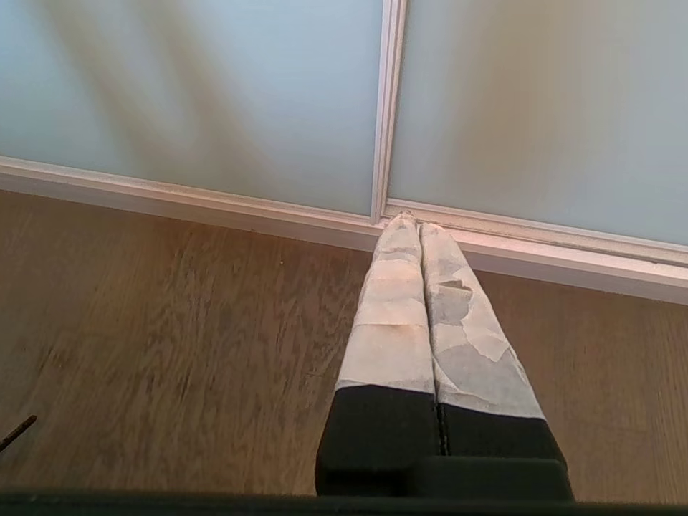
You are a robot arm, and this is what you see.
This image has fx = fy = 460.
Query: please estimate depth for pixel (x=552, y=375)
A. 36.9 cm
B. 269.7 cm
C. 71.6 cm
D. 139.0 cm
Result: C. 71.6 cm
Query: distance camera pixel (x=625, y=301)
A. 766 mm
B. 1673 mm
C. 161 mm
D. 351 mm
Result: A. 766 mm
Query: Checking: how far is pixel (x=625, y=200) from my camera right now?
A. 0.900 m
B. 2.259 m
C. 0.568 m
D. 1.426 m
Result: C. 0.568 m
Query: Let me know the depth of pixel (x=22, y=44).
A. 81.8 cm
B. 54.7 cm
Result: B. 54.7 cm
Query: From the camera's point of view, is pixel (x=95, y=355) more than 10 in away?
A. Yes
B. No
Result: A. Yes
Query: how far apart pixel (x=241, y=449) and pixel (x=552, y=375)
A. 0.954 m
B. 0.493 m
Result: B. 0.493 m
